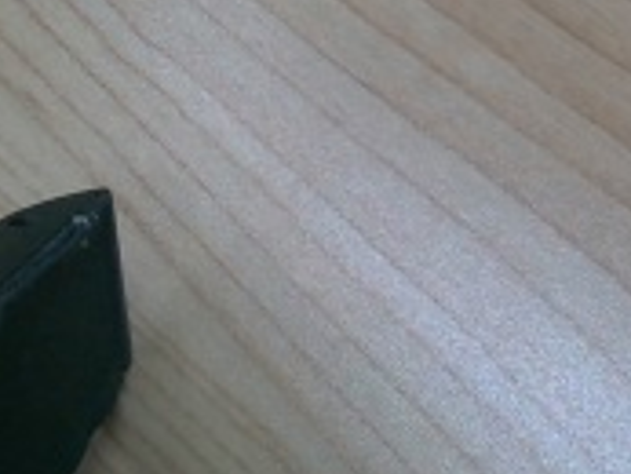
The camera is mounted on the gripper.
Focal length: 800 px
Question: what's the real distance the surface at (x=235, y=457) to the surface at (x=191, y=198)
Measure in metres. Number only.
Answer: 0.035

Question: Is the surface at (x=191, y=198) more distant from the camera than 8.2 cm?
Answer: yes

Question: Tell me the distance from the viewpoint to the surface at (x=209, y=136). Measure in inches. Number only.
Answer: 4.6

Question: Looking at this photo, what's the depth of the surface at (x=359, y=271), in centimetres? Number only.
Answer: 10.5

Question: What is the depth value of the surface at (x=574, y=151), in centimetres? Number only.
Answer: 10.8

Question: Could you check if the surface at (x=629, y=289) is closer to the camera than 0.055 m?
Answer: no

